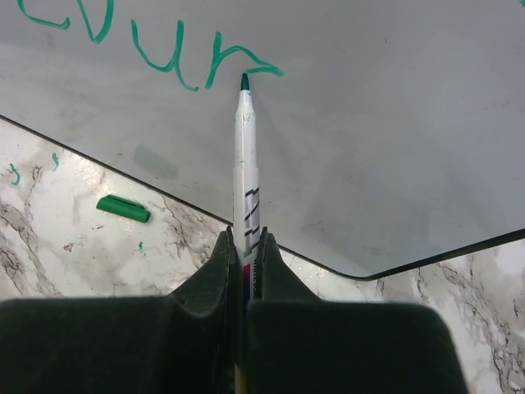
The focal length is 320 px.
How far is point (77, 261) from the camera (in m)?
0.272
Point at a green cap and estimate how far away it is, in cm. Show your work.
Pixel: (113, 204)
Opposite edges: (99, 200), (149, 215)
Span in the image = √((149 − 99)² + (215 − 200)²) = 52 px
Real span ≈ 4.2 cm
Depth = focal length × real span ÷ span in the image = 320 × 4.2 ÷ 52 = 25.8 cm
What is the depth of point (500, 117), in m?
0.101
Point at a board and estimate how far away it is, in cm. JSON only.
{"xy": [389, 102], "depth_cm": 11.2}
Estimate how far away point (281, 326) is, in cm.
3.3
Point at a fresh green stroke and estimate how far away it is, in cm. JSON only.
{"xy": [66, 24], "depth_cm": 14.0}
